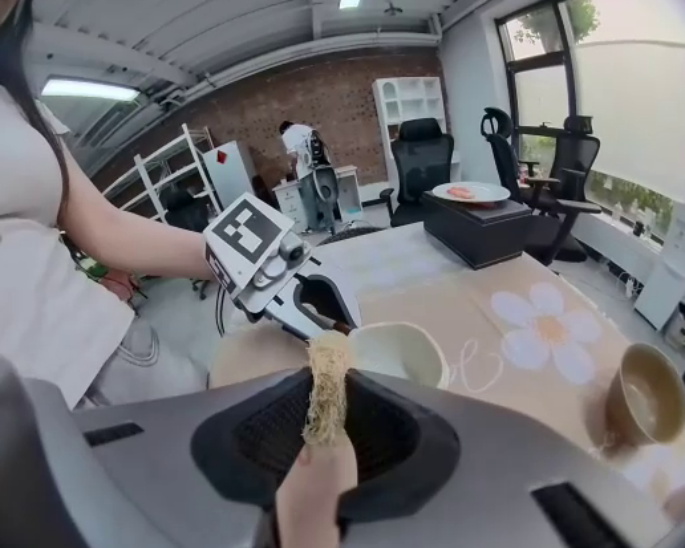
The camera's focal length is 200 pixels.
### Give the pixel coordinates of the loofah scrubber. Not visible? Then just say 'null'.
328,377

### What's the 3D distance the surface at 384,161 to the surface at 449,307? Use mm. Reply in plain English.
Somewhere around 3206 mm.

